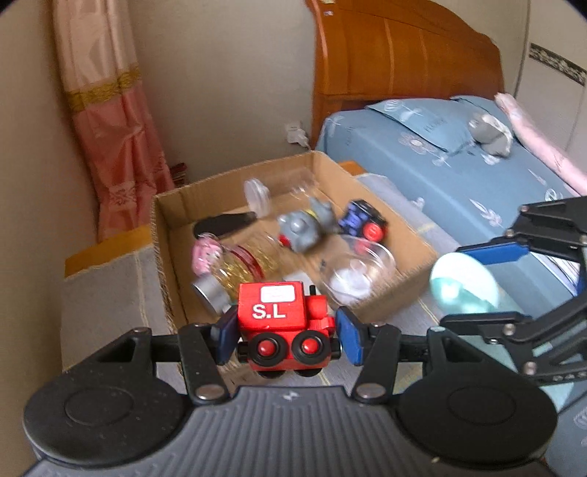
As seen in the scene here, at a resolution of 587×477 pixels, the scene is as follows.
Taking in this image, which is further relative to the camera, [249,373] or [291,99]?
[291,99]

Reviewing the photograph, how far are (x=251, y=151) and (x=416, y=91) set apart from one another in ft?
2.949

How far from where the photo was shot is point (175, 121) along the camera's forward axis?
0.943 metres

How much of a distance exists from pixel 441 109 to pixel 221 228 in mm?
1146

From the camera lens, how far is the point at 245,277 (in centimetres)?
25.4

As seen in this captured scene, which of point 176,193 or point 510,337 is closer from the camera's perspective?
point 510,337

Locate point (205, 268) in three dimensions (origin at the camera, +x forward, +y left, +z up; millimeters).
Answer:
(289, 93, -24)

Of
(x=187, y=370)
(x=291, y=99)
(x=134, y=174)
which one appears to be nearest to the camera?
(x=187, y=370)

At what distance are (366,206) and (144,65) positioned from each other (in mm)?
974

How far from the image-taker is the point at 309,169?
16.17 inches

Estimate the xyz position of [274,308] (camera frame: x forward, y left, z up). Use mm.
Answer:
(139, 9, -32)

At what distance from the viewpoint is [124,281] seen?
0.305 metres

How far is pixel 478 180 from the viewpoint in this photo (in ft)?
2.350

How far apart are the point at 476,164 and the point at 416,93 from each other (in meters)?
0.592

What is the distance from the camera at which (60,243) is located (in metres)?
0.407

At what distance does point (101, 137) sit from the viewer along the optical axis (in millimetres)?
579

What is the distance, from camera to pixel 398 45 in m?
0.945

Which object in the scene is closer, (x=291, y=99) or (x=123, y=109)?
(x=123, y=109)

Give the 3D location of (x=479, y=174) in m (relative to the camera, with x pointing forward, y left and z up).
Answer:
(0.744, -0.641, 0.246)

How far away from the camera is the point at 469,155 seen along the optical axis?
2.742 feet

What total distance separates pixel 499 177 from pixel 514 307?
716 mm

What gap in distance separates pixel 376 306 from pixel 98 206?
861 mm

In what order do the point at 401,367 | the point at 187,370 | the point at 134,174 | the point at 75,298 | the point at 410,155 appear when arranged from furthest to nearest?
the point at 410,155
the point at 134,174
the point at 75,298
the point at 401,367
the point at 187,370
